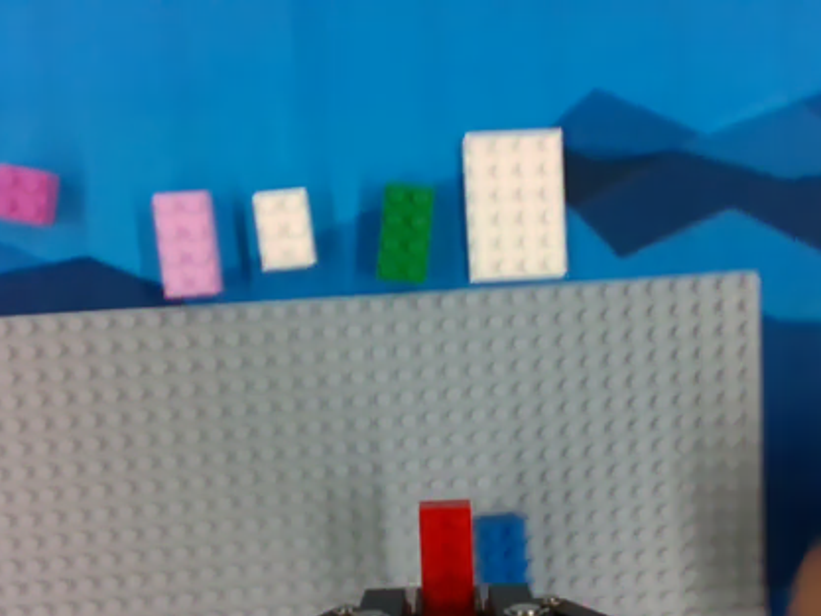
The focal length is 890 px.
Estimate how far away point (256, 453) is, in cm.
29.4
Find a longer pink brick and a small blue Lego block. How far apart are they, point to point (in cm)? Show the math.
Longer pink brick: at (180, 207), depth ≈ 27.8 cm
Small blue Lego block: at (499, 528), depth ≈ 29.4 cm
Gap in the image plane ≈ 14.4 cm
Depth gap = 29.4 - 27.8 = 1.6 cm
Total distance = sqrt(gap in the image plane^2 + depth gap^2) = sqrt(14.4^2 + 1.6^2) = 14.5 cm
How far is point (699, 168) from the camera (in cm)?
29.2
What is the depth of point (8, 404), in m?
0.286
